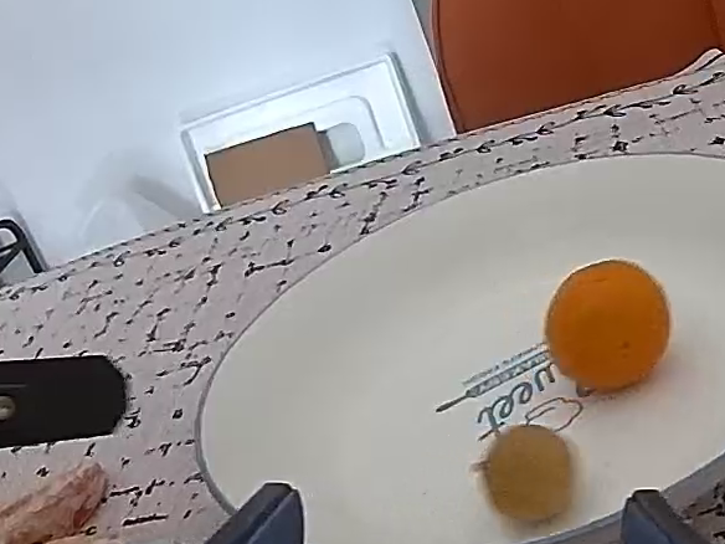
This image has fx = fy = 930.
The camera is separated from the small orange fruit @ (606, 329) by 27.0 centimetres.
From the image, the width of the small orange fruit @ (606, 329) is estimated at 3.7 centimetres.
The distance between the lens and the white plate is 32.4 centimetres.
